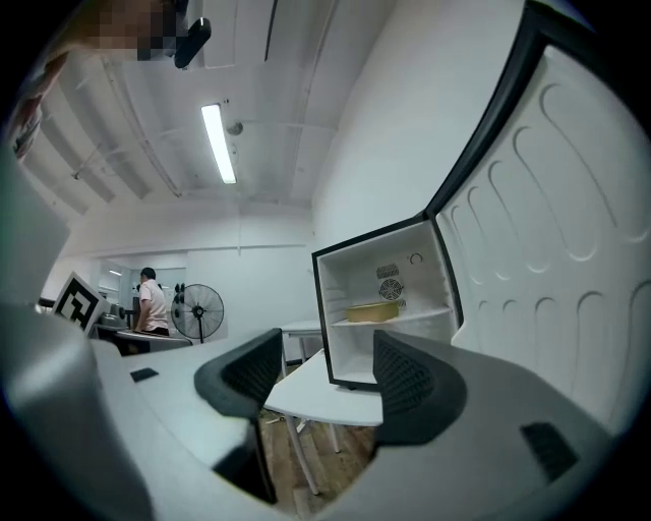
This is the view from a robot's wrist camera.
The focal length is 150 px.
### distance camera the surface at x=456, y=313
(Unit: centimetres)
Approximately 30.5 centimetres

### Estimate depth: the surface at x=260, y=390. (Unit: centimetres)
Approximately 6.3 centimetres

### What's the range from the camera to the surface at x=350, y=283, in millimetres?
Approximately 698 millimetres

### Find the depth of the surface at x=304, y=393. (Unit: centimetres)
Approximately 46.1 centimetres

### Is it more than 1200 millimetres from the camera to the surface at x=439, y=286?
No

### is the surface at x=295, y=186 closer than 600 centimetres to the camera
Yes

